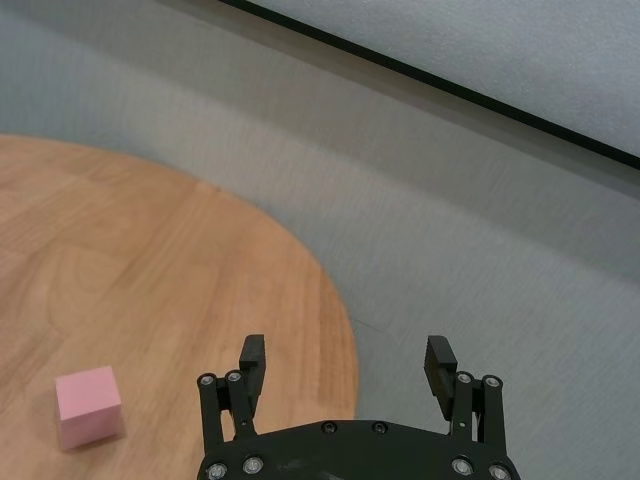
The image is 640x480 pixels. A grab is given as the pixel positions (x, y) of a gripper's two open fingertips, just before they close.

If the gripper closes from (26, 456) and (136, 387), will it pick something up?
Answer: Yes

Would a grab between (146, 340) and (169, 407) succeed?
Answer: No

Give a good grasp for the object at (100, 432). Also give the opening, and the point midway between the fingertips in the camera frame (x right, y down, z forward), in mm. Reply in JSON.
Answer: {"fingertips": [[31, 432], [132, 402]], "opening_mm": 53, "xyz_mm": [-143, 106, 238]}

